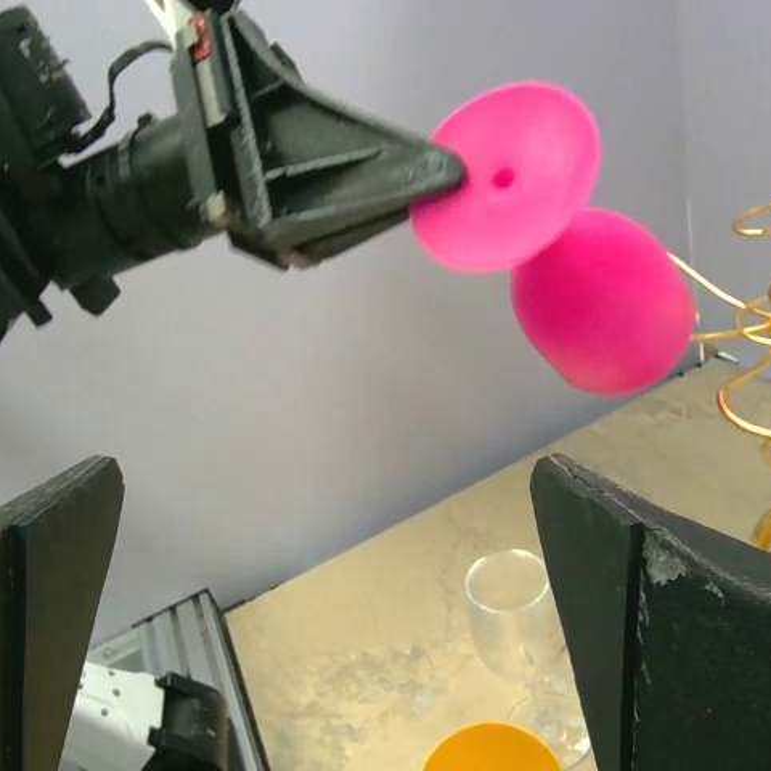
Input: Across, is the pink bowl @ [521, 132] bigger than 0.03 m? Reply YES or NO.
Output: YES
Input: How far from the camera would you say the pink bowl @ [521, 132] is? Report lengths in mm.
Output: It's roughly 257 mm from the lens.
